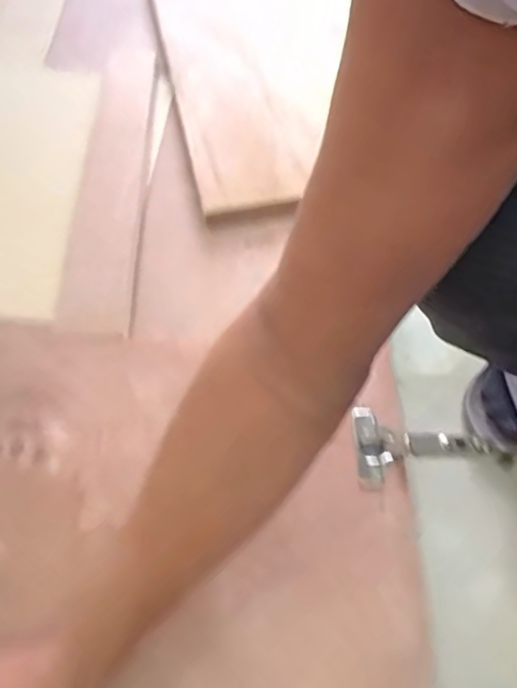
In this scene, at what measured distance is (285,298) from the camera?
0.258m

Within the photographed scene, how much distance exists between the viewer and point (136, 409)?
0.441 meters

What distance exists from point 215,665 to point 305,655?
63 millimetres

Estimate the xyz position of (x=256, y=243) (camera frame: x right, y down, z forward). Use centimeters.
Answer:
(-0.2, -10.9, 54.4)

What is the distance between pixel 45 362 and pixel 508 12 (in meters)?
0.404

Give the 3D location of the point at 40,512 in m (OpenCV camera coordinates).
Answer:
(-0.165, 0.128, 0.380)

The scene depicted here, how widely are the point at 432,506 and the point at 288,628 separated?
0.686ft

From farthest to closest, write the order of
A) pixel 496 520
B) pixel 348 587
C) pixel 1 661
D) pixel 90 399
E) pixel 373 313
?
pixel 496 520
pixel 90 399
pixel 348 587
pixel 1 661
pixel 373 313

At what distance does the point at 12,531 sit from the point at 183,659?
15.4 centimetres

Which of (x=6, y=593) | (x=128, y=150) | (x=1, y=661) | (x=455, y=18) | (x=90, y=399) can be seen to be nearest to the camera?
(x=455, y=18)

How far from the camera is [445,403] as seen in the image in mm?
558

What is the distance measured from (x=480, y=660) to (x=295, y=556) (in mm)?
225

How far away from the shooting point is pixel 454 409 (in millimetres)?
554

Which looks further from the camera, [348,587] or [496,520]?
[496,520]

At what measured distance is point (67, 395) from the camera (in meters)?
0.433

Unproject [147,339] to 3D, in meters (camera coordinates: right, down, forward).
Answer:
(-0.102, -0.005, 0.464)

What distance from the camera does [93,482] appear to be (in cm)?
39.6

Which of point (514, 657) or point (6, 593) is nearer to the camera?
point (6, 593)

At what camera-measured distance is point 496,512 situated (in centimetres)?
50.4

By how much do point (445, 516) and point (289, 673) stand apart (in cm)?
23.0

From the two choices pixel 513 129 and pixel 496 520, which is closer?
pixel 513 129

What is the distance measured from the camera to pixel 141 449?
0.410 metres

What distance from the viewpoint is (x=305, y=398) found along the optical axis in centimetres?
26.3
